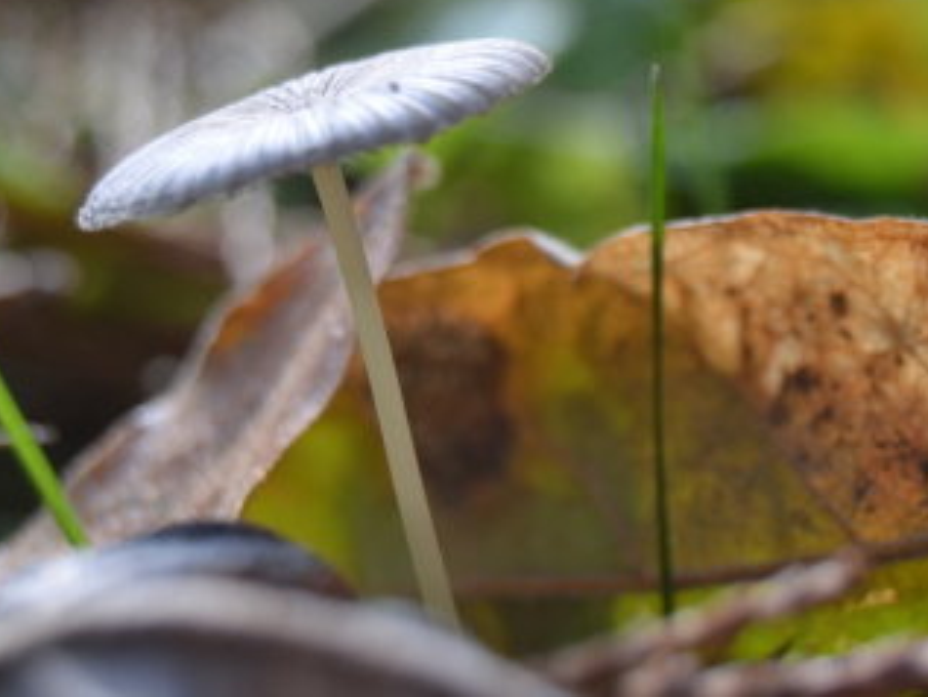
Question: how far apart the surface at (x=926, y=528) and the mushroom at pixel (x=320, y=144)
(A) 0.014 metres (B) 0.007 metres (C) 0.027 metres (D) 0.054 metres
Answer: D

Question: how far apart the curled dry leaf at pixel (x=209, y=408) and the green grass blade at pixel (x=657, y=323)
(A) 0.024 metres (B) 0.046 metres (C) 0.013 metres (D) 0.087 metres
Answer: B

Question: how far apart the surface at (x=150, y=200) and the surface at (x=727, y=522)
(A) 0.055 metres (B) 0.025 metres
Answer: A

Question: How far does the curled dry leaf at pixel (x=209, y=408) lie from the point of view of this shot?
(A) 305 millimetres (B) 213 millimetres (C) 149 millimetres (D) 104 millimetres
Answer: B

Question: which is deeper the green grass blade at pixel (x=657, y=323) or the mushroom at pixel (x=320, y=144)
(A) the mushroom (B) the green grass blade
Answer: B

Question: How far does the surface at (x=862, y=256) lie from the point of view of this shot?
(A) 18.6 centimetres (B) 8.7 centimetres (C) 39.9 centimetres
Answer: A

